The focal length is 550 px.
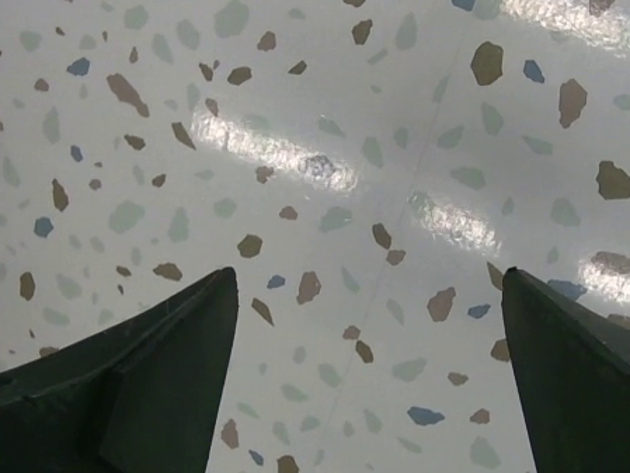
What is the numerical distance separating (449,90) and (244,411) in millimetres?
222

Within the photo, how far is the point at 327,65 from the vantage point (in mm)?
265

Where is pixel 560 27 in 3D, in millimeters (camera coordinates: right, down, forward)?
(105, -90, 224)

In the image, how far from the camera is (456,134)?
0.252m

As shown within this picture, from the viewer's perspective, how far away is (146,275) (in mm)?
339

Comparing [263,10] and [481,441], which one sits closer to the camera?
[263,10]

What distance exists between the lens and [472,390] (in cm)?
28.5

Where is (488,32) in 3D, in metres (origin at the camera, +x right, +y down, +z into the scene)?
(0.077, -0.090, 0.235)

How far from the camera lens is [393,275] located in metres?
0.283

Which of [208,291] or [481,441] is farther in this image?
[481,441]

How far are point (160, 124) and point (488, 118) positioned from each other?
0.573 ft

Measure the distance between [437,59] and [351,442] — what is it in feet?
0.708

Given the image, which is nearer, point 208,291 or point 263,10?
point 208,291

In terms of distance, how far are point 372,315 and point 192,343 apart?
186 mm

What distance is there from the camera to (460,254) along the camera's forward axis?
0.877ft

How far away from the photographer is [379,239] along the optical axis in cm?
28.0

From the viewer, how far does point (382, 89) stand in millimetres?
259

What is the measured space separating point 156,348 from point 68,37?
0.897 ft

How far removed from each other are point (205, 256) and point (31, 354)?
6.33 inches

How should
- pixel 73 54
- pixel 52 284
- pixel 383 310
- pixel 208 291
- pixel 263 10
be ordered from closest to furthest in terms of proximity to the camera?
1. pixel 208 291
2. pixel 263 10
3. pixel 383 310
4. pixel 73 54
5. pixel 52 284

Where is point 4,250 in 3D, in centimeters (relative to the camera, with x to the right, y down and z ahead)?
(-19.7, 0.9, 37.4)

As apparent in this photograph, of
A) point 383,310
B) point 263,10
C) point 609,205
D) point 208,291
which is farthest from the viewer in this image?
point 383,310

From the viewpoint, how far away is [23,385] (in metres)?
0.078
